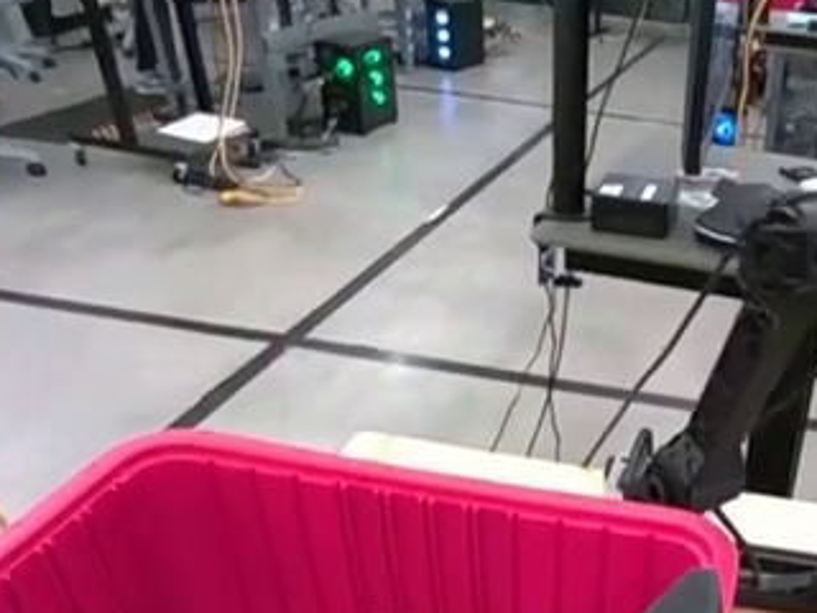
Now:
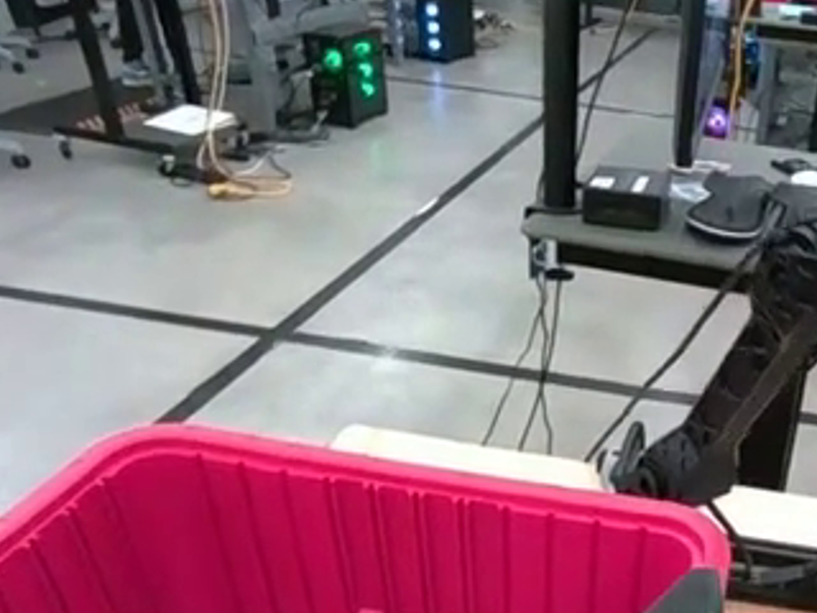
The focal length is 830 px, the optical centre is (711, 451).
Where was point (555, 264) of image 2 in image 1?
[563, 271]
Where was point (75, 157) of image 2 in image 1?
[90, 164]
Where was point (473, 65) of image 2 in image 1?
[482, 73]
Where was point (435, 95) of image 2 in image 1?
[445, 103]
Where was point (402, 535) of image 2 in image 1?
[411, 541]
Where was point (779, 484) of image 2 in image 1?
[787, 491]
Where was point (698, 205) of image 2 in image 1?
[706, 212]
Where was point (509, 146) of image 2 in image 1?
[518, 154]
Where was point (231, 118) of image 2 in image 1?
[243, 126]
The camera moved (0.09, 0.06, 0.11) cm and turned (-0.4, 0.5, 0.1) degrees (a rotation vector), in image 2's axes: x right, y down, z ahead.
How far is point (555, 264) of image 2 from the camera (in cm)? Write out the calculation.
Same point in image 1: (563, 271)
Lens distortion: small
With the camera's turn undone = (563, 271) rotated by (0.4, -0.5, -0.1) degrees = (555, 265)
Shift in y = 265 − 264 = 1 px, too small to triangulate
Depth by eye ≈ 125.4 cm
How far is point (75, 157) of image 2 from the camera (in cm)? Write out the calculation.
Same point in image 1: (90, 164)
Lens distortion: too large to triangulate
Depth by eye ≈ 390.8 cm
